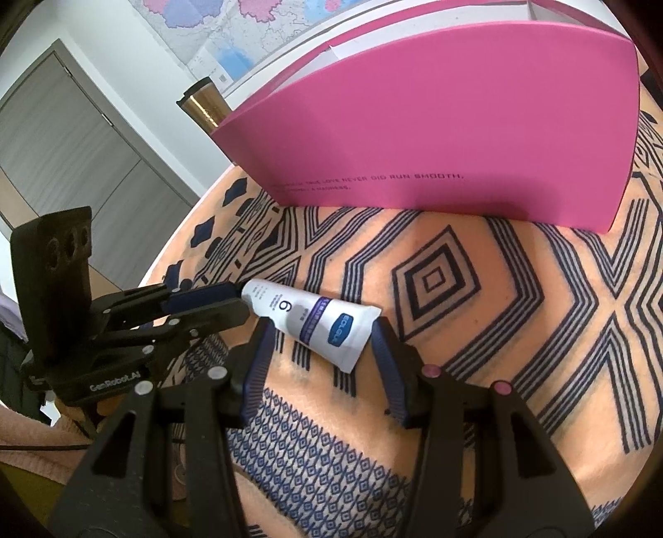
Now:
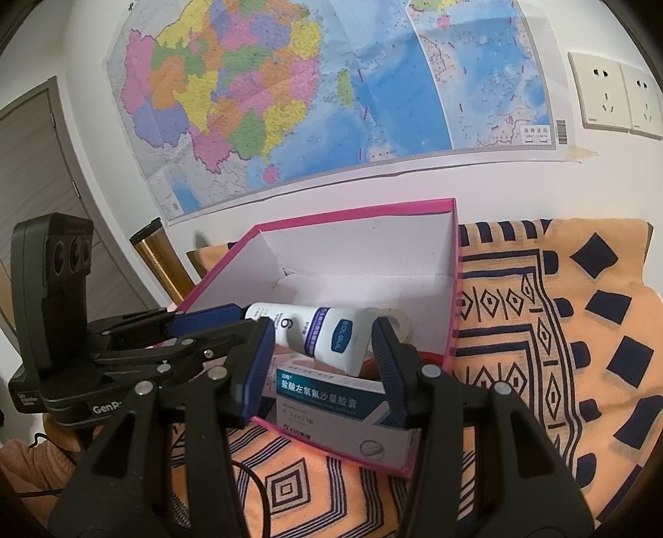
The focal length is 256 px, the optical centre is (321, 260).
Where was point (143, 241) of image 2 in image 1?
[191, 97]
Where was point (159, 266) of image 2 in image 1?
[212, 120]
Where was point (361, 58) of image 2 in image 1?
out of view
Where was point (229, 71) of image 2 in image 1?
out of view
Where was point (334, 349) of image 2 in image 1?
moved
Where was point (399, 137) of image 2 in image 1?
out of view
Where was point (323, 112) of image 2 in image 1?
out of view
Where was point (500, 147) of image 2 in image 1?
out of view
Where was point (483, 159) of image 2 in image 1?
out of view
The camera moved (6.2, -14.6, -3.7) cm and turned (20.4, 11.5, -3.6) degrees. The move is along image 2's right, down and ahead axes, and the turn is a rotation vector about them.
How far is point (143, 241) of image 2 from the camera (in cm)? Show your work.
Same point in image 1: (191, 97)
Lens distortion: too large to triangulate
Estimated depth ~ 42.3 cm
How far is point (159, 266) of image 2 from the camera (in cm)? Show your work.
Same point in image 1: (212, 120)
Lens distortion: too large to triangulate
Estimated depth ~ 46.1 cm
